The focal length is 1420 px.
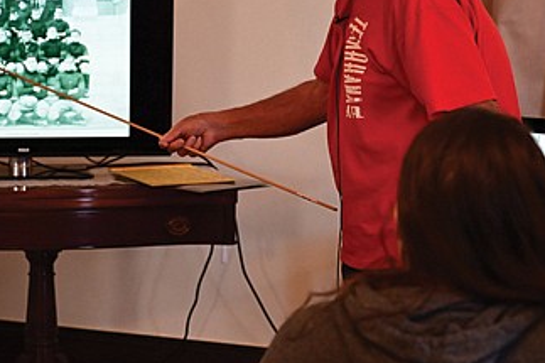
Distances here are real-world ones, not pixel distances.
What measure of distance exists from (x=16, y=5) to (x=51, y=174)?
448mm

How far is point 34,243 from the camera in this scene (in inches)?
134

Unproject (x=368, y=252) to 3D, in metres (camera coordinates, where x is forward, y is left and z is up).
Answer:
(2.83, -0.19, -0.14)

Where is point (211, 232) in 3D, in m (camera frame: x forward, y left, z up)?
(3.52, 0.15, -0.13)

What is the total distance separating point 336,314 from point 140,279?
8.63ft

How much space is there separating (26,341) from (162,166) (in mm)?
582

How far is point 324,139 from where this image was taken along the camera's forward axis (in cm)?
407

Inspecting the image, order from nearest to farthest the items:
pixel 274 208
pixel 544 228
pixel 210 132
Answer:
pixel 544 228 < pixel 210 132 < pixel 274 208

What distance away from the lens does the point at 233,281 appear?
4221 mm

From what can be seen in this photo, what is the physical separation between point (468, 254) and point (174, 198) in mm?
1860

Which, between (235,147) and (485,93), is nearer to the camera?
(485,93)

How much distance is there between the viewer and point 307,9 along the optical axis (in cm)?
406

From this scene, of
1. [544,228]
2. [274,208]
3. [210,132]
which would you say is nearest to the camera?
[544,228]

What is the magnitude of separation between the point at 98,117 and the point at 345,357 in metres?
2.14

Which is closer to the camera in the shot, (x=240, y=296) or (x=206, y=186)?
(x=206, y=186)

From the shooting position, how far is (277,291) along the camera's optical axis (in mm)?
4181

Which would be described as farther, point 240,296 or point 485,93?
point 240,296

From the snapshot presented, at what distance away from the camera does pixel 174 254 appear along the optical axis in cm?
428

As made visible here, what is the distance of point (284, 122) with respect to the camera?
130 inches

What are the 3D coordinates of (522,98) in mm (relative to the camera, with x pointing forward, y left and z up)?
(3758, -651, 217)

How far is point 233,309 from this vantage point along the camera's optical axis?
423 centimetres

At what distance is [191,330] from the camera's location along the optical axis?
428cm

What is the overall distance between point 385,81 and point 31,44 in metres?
1.24
